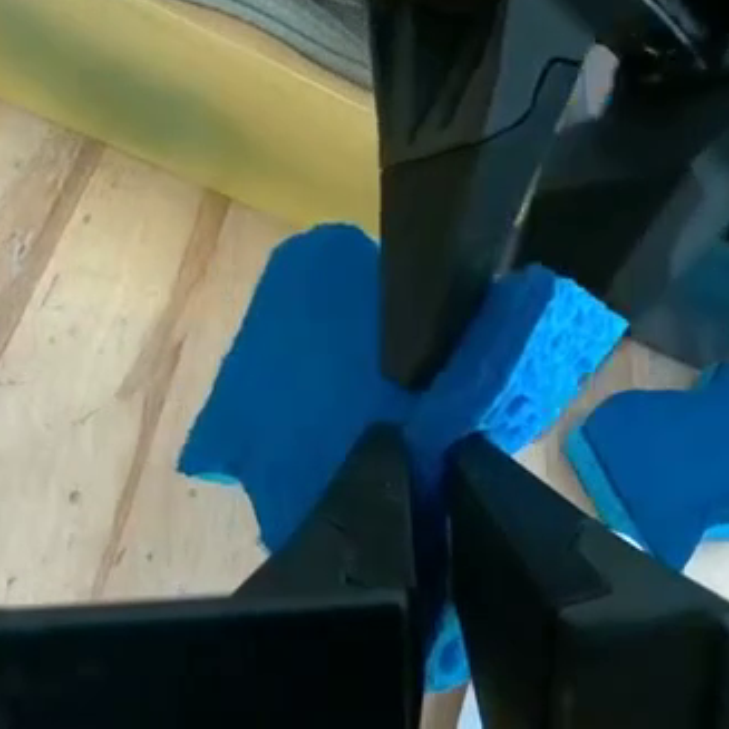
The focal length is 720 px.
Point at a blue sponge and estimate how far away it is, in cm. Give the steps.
Pixel: (707, 482)
Opposite edges: (646, 391), (725, 538)
Apparent size = sqrt((725 - 646)^2 + (538 - 391)^2) = 167 px
Actual size ≈ 6.3 cm
Depth = focal length * actual size / apparent size = 720 * 6.3 / 167 = 27.2 cm
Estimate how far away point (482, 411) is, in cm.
9.7
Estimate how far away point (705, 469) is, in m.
0.28
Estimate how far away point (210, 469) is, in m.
0.14
